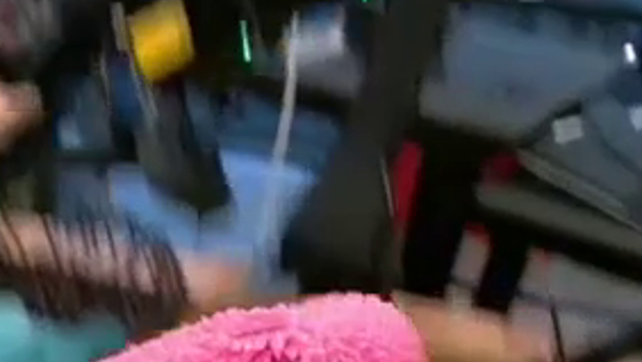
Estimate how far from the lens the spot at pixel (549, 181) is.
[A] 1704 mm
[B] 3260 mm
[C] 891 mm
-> C
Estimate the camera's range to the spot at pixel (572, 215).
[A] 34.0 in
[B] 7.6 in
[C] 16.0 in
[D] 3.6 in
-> A
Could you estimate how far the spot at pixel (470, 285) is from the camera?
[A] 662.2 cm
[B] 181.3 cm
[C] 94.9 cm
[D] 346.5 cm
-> C
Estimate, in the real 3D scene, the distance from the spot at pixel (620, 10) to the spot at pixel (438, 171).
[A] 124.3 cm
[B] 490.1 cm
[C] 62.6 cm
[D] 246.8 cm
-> D
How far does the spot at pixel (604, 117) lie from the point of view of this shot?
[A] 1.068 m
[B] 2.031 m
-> A
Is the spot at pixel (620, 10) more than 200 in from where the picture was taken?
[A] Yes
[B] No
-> B
